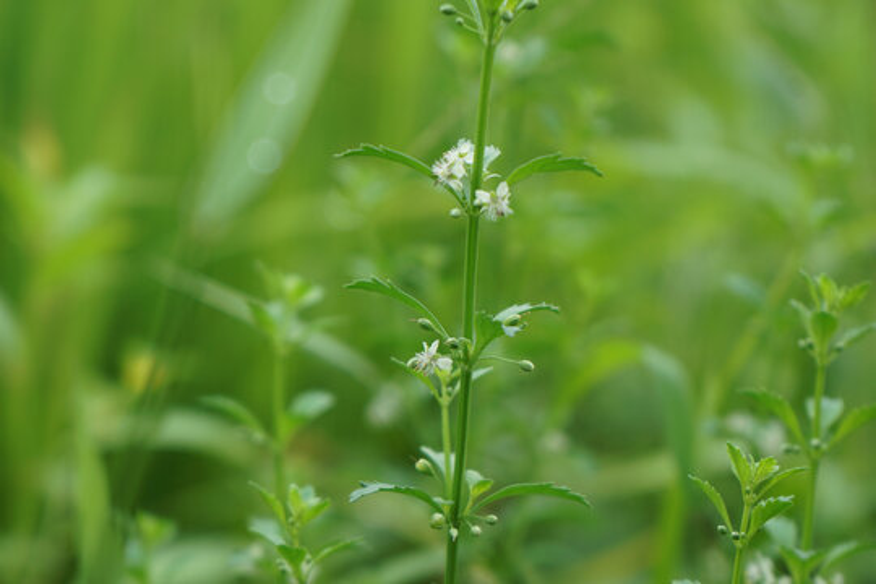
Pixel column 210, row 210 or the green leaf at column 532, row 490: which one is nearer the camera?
green leaf at column 532, row 490
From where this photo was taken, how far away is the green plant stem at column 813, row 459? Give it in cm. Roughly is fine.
27
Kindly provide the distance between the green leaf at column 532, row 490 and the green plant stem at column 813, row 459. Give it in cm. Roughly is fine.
6
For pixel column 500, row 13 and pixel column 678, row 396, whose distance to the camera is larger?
pixel column 678, row 396
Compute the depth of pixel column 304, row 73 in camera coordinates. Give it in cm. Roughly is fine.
34
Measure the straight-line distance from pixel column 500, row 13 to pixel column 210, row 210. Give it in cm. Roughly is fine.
8
